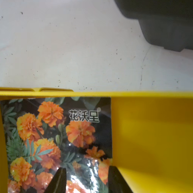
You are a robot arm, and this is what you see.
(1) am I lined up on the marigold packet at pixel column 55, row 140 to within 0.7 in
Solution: no
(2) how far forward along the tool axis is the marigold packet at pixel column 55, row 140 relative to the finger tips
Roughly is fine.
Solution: About 2 cm.
